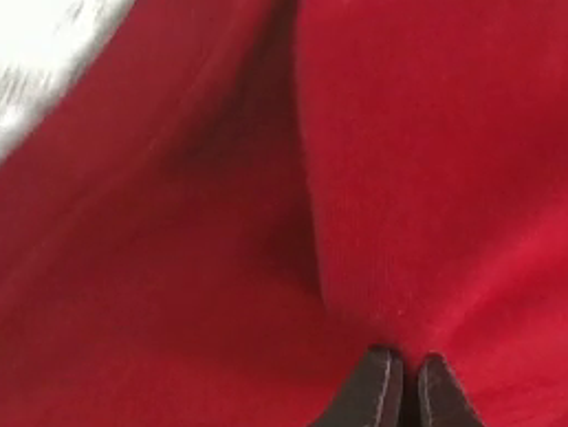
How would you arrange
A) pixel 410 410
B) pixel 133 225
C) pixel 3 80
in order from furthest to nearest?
1. pixel 133 225
2. pixel 3 80
3. pixel 410 410

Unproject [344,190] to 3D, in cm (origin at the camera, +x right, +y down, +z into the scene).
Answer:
(1.5, -0.5, 21.1)

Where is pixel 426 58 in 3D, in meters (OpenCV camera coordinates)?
(0.037, -0.040, 0.221)

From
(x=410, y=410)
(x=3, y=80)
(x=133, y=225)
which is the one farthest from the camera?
(x=133, y=225)

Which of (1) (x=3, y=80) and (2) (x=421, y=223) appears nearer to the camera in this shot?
(1) (x=3, y=80)

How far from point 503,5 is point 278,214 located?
82 mm

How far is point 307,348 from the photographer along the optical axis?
0.760ft

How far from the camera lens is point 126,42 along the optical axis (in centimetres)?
19.8

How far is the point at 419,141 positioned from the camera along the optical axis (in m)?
0.220

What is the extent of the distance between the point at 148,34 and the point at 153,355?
0.259 ft

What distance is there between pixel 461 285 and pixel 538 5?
0.081 m

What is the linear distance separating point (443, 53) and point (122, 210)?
9.0 centimetres

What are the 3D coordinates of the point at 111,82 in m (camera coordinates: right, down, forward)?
(-0.037, -0.029, 0.199)

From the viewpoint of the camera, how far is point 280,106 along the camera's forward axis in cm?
21.7

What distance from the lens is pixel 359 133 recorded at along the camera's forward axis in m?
0.215

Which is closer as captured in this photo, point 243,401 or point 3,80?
point 3,80

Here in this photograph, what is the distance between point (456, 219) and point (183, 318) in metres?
0.074

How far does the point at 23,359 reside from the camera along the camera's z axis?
211mm

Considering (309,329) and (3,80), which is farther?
(309,329)

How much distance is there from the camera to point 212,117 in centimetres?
21.1

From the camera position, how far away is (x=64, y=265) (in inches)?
8.28

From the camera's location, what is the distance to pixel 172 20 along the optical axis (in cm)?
19.9
